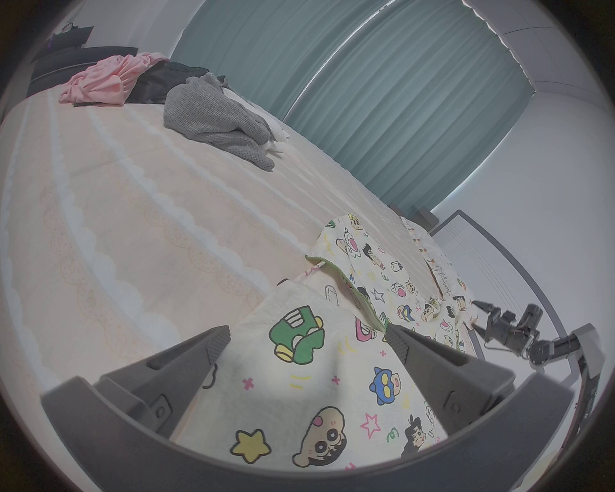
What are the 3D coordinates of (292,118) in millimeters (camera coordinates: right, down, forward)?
(-114, -1085, 1187)

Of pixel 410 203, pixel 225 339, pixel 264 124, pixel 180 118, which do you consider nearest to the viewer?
pixel 225 339

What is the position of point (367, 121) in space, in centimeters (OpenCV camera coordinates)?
(50.3, -101.7, 111.1)

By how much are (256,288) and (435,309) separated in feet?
1.455

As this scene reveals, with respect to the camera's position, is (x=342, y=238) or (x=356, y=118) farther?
(x=356, y=118)

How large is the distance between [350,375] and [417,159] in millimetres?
1698

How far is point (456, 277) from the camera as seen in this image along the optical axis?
569 mm

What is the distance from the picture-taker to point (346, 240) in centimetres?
28.5

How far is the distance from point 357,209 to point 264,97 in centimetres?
140.8

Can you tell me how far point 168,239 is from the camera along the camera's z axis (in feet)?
0.341

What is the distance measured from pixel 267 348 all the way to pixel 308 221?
0.622 feet

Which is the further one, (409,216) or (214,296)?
(409,216)

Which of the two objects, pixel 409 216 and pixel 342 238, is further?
pixel 409 216

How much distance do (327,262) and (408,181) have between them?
161.5 cm

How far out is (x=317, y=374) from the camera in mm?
106

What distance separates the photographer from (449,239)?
104.4 cm

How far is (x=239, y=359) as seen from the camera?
0.085 m

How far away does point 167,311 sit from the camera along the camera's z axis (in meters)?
0.076

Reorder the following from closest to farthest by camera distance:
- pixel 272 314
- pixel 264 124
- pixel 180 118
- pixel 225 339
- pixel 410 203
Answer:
pixel 225 339
pixel 272 314
pixel 180 118
pixel 264 124
pixel 410 203

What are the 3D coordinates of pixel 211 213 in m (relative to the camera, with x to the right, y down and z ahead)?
(-0.093, -0.032, 0.148)

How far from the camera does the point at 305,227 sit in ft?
0.773

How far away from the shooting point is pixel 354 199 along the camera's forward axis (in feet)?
1.894

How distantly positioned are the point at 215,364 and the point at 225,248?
9.0 centimetres
